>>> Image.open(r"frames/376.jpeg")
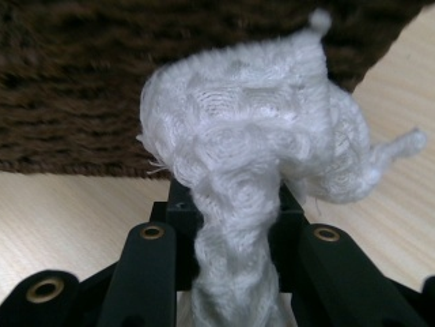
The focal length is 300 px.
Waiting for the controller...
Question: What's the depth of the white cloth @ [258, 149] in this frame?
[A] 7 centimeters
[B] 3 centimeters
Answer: A

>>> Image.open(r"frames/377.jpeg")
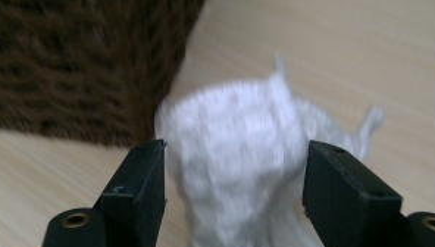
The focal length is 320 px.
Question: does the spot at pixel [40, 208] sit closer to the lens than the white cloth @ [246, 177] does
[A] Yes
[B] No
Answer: B

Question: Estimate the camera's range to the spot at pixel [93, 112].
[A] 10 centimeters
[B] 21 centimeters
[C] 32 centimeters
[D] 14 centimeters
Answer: D

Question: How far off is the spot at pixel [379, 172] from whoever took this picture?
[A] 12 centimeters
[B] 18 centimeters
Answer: B

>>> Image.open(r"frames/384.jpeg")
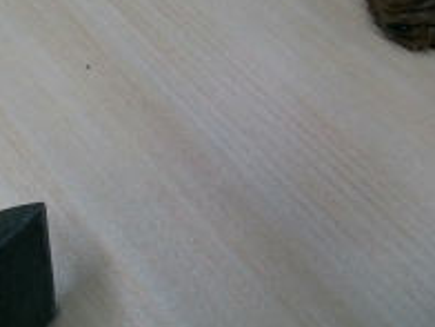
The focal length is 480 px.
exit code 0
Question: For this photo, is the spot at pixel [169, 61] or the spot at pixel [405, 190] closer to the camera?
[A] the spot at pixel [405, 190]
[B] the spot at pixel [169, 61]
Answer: A

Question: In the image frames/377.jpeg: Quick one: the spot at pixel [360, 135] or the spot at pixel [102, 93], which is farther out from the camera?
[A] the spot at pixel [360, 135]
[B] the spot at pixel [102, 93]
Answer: A

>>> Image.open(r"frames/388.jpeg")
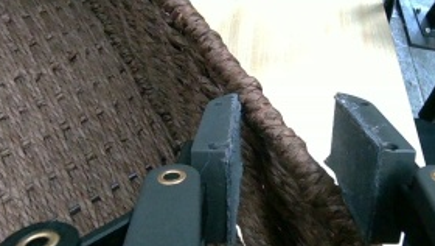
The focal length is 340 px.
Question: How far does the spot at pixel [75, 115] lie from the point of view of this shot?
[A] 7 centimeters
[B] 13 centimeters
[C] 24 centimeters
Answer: C

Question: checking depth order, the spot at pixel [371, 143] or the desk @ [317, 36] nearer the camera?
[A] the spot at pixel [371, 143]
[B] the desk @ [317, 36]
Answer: A

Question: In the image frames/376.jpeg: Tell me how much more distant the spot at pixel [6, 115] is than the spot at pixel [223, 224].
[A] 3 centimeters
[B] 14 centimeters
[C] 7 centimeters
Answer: A

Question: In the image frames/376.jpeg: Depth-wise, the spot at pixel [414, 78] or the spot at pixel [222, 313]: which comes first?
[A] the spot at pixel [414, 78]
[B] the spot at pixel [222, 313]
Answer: B

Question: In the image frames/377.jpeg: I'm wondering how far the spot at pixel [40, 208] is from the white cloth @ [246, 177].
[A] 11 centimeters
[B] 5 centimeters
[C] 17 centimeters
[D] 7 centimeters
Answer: A

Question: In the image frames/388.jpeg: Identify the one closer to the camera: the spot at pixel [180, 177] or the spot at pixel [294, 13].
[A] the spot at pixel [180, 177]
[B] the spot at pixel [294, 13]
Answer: A

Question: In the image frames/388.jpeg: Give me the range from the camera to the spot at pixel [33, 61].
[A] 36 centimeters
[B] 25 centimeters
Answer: B

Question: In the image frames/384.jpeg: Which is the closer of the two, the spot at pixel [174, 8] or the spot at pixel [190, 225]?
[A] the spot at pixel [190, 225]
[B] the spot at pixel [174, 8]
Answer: A

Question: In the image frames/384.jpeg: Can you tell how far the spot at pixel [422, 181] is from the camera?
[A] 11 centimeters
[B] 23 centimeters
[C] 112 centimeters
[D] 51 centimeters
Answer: A

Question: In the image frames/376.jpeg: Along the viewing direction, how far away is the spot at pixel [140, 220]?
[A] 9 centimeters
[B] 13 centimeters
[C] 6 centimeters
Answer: B

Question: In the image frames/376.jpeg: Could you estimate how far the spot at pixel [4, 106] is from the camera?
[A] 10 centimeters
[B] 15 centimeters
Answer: A

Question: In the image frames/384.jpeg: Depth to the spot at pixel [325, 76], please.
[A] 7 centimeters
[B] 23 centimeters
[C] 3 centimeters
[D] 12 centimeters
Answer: D

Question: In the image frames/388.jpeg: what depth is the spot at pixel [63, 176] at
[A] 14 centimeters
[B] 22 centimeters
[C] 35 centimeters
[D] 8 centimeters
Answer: B

